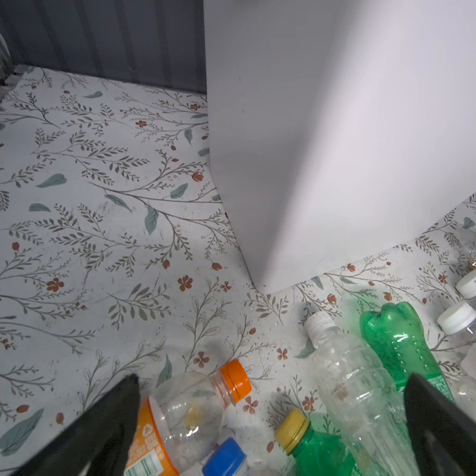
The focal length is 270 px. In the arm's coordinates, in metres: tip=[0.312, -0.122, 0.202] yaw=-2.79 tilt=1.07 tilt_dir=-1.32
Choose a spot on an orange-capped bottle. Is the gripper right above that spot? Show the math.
Orange-capped bottle: at (186, 407)
Going straight down, the gripper lands at: (231, 417)
Error right in the image ≈ -0.037 m
Error up in the image ≈ 0.003 m
Image right, in the arm's axes = (cos(yaw), sin(yaw)) = (cos(-2.79), sin(-2.79)) = (-0.939, -0.344)
Image up, in the arm's axes = (-sin(yaw), cos(yaw)) = (0.344, -0.939)
Move = error right · image right + error up · image up = -0.037 · (-0.939, -0.344) + 0.003 · (0.344, -0.939) = (0.036, 0.010) m
Target = tip + move = (0.312, -0.122) + (0.036, 0.010) = (0.348, -0.112) m
Distance to move = √(0.036² + 0.010²) = 0.037 m
Lined up (within 0.02 m)? 0.037 ≥ 0.02, so no
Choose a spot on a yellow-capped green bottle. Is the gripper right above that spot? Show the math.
Yellow-capped green bottle: at (318, 449)
Going straight down, the gripper lands at: (231, 417)
Error right in the image ≈ 0.075 m
Error up in the image ≈ -0.023 m
Image right, in the arm's axes = (cos(yaw), sin(yaw)) = (cos(-2.79), sin(-2.79)) = (-0.939, -0.344)
Image up, in the arm's axes = (-sin(yaw), cos(yaw)) = (0.344, -0.939)
Move = error right · image right + error up · image up = 0.075 · (-0.939, -0.344) + (-0.023) · (0.344, -0.939) = (-0.078, -0.004) m
Target = tip + move = (0.312, -0.122) + (-0.078, -0.004) = (0.234, -0.126) m
Distance to move = √((-0.078)² + (-0.004)²) = 0.078 m
Lined up (within 0.02 m)? 0.078 ≥ 0.02, so no
